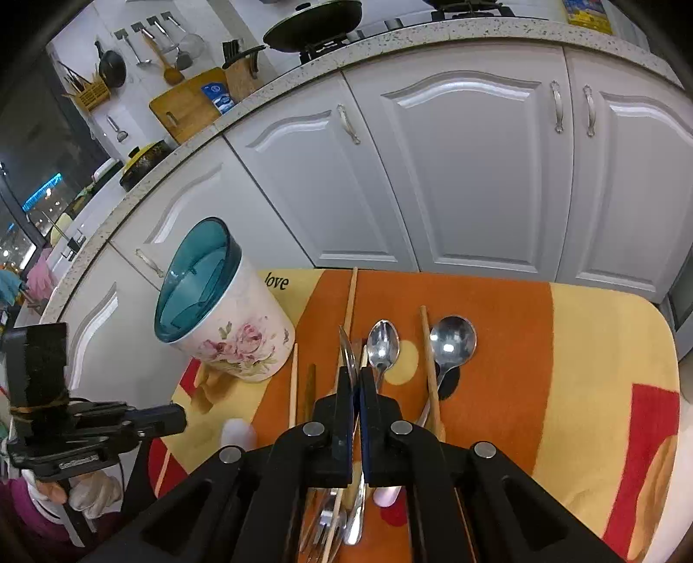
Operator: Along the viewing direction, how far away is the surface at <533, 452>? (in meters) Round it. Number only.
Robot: 0.13
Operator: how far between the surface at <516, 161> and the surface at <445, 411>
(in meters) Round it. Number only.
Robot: 0.51
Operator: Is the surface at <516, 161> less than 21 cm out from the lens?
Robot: no
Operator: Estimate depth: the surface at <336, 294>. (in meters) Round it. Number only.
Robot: 0.30
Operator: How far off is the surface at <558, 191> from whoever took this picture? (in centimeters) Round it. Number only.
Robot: 40
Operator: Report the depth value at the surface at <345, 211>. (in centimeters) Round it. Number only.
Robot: 76
